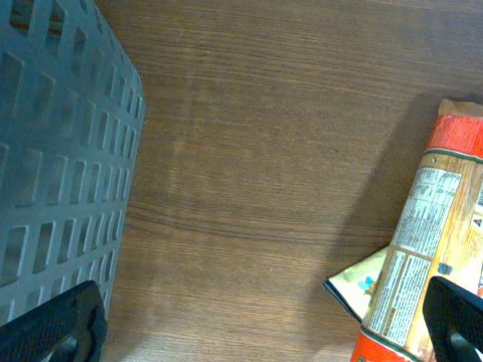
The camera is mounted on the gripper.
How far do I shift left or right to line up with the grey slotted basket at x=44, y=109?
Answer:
Left: 0.121 m
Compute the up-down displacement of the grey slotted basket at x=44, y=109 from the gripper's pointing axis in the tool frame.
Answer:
Up: 0.030 m
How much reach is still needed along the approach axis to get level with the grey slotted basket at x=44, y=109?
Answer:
Around 0.106 m
